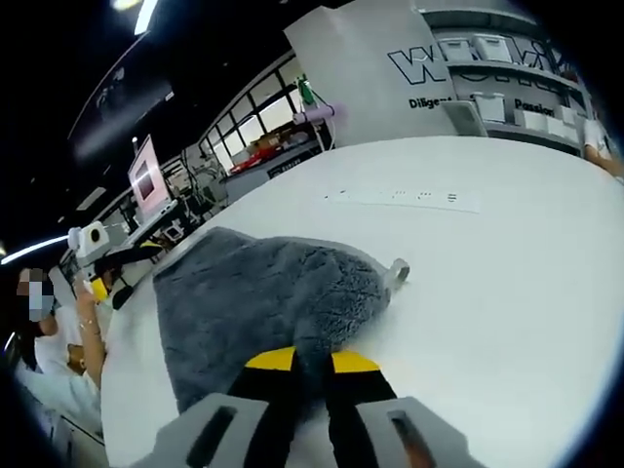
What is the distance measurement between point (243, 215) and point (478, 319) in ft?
1.766

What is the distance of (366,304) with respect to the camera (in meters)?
0.116

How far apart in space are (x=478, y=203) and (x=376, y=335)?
0.224m

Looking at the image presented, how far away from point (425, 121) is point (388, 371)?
244.0 centimetres

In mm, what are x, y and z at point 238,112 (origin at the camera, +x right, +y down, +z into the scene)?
(-1643, -3041, 3560)

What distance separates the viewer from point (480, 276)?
0.129 meters

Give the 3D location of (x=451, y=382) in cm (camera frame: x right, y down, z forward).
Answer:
(8.4, 8.0, 8.2)

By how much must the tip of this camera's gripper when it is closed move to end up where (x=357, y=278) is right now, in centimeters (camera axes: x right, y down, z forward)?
(1.7, -3.7, 0.0)

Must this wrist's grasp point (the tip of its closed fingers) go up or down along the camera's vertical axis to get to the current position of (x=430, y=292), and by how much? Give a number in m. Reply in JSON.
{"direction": "up", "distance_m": 0.021}

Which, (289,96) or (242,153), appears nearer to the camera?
(242,153)

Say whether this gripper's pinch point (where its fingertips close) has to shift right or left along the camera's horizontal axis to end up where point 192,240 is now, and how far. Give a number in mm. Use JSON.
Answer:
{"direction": "left", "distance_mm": 390}

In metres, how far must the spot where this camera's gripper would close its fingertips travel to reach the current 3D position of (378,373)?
0.051

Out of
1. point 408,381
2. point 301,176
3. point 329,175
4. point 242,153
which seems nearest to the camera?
point 408,381

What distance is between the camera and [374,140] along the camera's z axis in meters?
2.145

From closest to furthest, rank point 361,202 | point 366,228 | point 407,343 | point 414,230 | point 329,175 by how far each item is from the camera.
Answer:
point 407,343 < point 414,230 < point 366,228 < point 361,202 < point 329,175

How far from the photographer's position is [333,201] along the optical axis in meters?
0.364

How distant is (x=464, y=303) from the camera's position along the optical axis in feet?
0.392

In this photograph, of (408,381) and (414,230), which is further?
(414,230)

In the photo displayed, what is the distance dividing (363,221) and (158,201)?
2.039ft

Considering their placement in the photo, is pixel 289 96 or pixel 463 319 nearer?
pixel 463 319

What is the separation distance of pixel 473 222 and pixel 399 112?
232.4cm

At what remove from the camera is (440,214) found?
0.217 metres

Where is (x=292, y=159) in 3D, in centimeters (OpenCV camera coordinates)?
(-22.0, -101.1, 212.1)

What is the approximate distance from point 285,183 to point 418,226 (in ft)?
1.718

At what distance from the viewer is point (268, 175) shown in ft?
6.596

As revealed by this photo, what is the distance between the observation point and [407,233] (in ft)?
0.703

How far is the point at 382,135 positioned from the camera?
2.039 m
